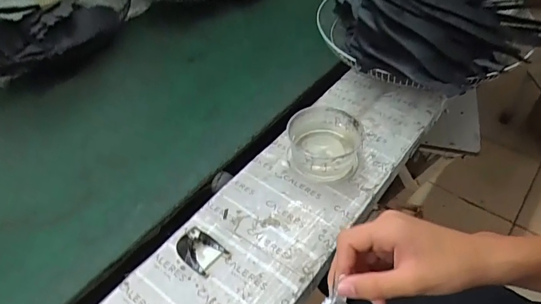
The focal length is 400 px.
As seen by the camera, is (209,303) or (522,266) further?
(209,303)

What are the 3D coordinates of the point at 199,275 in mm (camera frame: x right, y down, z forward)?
(-94, 164, 534)

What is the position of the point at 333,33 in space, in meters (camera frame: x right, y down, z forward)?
(0.144, -0.270, 0.916)

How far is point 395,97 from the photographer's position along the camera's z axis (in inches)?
30.55

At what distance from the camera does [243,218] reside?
0.595 metres

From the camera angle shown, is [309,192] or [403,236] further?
[309,192]

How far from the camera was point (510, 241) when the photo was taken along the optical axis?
34.7 cm

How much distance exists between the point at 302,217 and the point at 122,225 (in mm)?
274

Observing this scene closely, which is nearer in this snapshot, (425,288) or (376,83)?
(425,288)

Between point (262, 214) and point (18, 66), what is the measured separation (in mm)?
579

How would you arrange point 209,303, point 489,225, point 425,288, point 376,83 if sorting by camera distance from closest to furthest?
point 425,288 < point 209,303 < point 376,83 < point 489,225

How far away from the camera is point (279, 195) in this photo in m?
0.620

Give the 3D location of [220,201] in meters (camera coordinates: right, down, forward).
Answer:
(-0.076, 0.076, 0.618)

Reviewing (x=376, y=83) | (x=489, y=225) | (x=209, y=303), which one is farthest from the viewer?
(x=489, y=225)

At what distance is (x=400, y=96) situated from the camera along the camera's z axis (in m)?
0.769

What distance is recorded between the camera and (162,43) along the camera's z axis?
115.2 centimetres

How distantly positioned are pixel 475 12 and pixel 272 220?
62.7 cm

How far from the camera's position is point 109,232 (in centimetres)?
61.2

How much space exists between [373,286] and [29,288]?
0.490 metres

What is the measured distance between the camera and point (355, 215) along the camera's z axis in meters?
0.594

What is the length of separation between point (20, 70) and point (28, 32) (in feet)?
0.536

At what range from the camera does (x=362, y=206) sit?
1.985ft

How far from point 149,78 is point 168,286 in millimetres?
603
